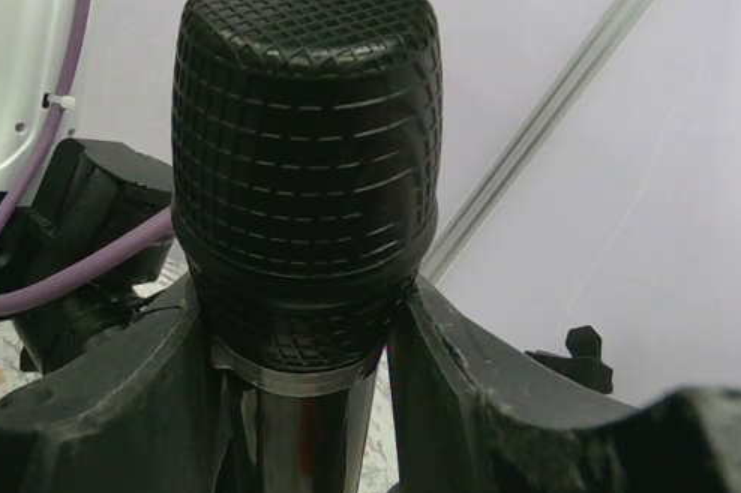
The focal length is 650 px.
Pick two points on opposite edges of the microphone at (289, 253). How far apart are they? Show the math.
Physical size ≈ 3.9 cm
Opposite edges: (186, 253), (423, 253)
Apparent size = 423 - 186 = 237 px
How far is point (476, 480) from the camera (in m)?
0.065
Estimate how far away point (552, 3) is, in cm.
89.4
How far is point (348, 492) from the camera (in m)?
0.142
